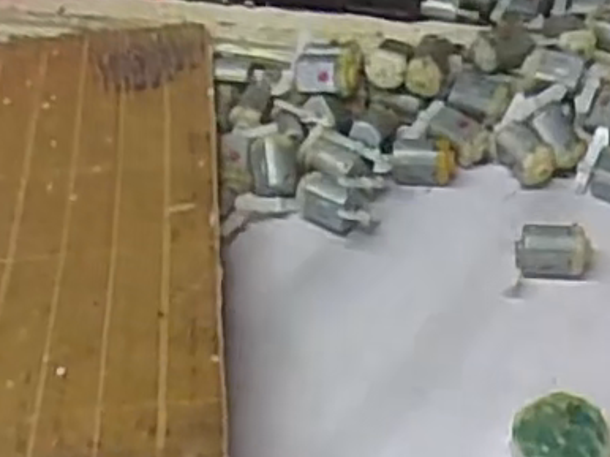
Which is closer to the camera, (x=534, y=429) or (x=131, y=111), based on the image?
(x=534, y=429)

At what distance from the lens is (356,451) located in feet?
1.144

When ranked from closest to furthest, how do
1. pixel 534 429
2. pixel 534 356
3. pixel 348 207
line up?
1. pixel 534 429
2. pixel 534 356
3. pixel 348 207

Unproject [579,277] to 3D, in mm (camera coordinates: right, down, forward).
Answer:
(112, 20, 396)

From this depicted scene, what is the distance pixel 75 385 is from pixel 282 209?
0.146 meters

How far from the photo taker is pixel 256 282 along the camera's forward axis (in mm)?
412

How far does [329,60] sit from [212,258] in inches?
5.02

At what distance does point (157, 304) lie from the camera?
1.143 feet

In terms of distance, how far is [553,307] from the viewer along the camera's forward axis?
387 mm

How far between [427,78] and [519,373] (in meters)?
0.155

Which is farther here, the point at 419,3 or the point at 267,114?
the point at 419,3

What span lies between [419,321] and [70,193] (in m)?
0.154

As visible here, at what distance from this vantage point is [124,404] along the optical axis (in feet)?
1.013

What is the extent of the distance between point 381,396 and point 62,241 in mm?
138

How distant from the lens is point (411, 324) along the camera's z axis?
38.8cm

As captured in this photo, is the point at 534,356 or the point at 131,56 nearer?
the point at 534,356

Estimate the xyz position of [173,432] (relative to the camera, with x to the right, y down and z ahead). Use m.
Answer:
(-0.040, 0.062, 0.298)

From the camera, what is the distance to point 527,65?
462mm

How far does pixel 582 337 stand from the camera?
37.4 centimetres

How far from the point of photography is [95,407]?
1.010ft

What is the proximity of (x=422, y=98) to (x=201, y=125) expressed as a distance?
0.343ft

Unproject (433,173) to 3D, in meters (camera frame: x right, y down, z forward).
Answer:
(0.058, -0.025, 0.437)

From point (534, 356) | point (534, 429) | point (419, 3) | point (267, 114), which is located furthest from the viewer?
point (419, 3)
